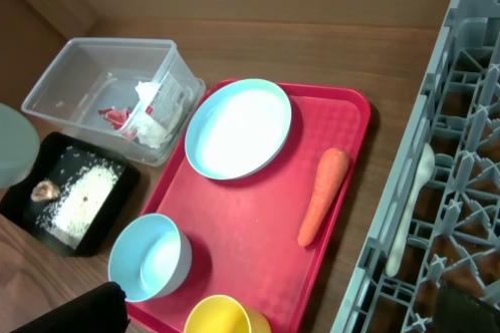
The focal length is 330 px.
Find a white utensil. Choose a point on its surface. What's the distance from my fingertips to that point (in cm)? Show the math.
Where the fingertips would meet: at (278, 299), depth ≈ 9.5 cm
White utensil: at (426, 163), depth ≈ 36.0 cm
Forward = object depth - fingertip depth = 36.0 - 9.5 = 26.5 cm
Right of the fingertips ≈ 16.4 cm
Down from the fingertips ≈ -5.2 cm
Straight-line distance = √(forward² + right² + down²) = √(26.5² + 16.4² + (-5.2)²) = 31.6 cm
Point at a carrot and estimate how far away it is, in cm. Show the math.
Position in the image: (334, 160)
Edge pixels: (303, 246), (339, 149)
Size in the image = √((339 - 303)² + (246 - 149)²) = 103 px
Actual size ≈ 12.8 cm
Depth = focal length × actual size / size in the image = 330 × 12.8 / 103 = 41.0 cm
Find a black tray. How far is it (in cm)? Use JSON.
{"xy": [66, 154], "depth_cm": 66.7}
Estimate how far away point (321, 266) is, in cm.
39.2
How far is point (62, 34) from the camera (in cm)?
84.7
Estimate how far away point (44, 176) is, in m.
0.661
